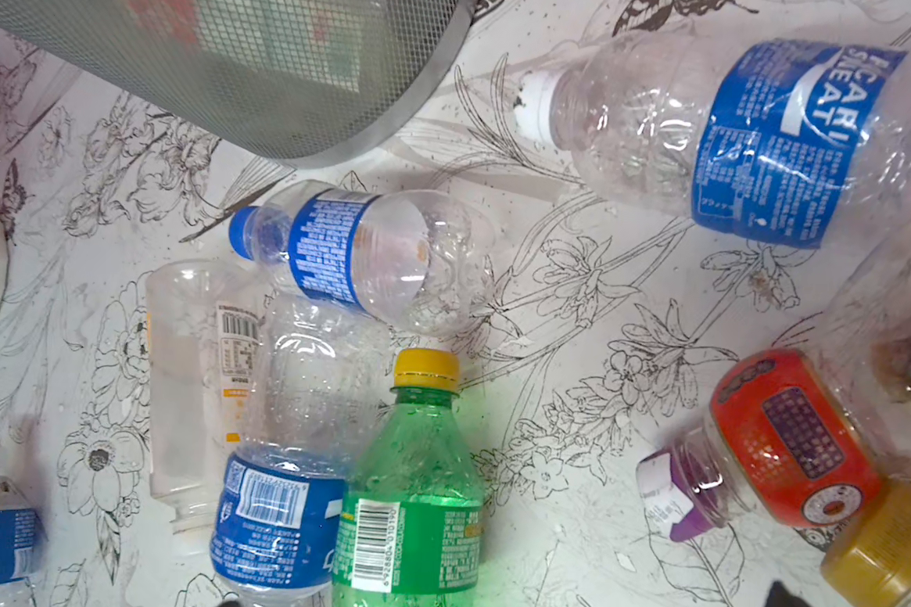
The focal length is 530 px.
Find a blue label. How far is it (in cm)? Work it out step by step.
Position in the image: (798, 95)
Endpoints: (715, 99), (850, 160)
Apparent span = sqrt((850 - 715)**2 + (160 - 99)**2) = 148 px
Physical span ~ 4.6 cm
Depth = focal length * physical span / apparent span = 530 * 4.6 / 148 = 16.5 cm
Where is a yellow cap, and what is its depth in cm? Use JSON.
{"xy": [891, 542], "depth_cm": 15.7}
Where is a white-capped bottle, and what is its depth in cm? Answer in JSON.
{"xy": [793, 141], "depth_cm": 17.0}
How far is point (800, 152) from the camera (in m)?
0.170
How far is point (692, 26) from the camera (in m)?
0.253
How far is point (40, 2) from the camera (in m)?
0.192
